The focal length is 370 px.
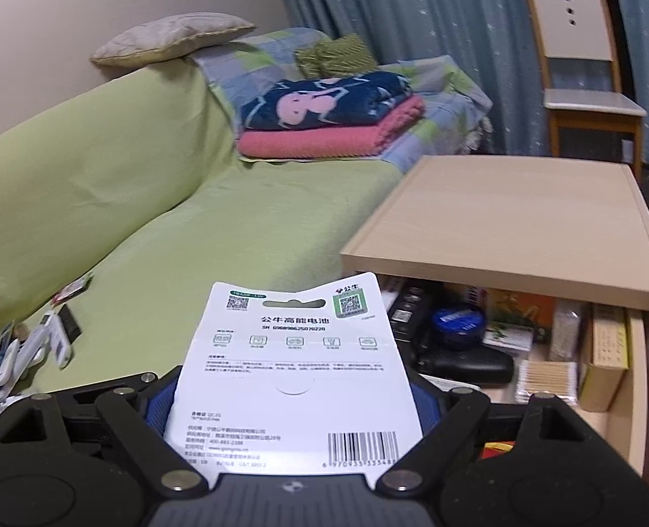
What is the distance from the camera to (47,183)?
29.28 inches

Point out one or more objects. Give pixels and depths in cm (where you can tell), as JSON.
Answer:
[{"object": "light green cover", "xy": [123, 199], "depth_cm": 89.9}, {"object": "round dark blue tin", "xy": [457, 323], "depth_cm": 41.7}, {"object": "yellow carton", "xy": [604, 361], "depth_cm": 28.9}, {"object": "wooden chair", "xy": [584, 68], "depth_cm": 118.8}, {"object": "white printed battery card", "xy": [300, 361]}, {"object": "pale wooden bedside cabinet", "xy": [518, 219], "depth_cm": 42.3}]

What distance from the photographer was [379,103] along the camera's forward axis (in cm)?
92.5

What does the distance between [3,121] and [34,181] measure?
0.362 meters

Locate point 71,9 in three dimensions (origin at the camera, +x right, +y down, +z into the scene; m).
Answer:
(-0.865, -0.906, 0.837)

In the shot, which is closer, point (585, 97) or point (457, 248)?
point (457, 248)

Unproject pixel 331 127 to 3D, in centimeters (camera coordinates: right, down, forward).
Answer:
(2.2, -36.6, 95.5)

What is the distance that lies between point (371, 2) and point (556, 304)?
169.2 centimetres

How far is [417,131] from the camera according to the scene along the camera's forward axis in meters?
1.021

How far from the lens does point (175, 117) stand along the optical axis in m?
0.999

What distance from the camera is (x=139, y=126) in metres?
0.917

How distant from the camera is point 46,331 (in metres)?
0.562

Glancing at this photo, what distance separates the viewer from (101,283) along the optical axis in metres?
0.725

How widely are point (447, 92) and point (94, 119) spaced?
4.307 feet

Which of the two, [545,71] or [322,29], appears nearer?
[545,71]

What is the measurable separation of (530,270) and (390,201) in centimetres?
26.4

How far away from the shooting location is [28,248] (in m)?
0.718

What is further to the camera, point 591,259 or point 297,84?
point 297,84
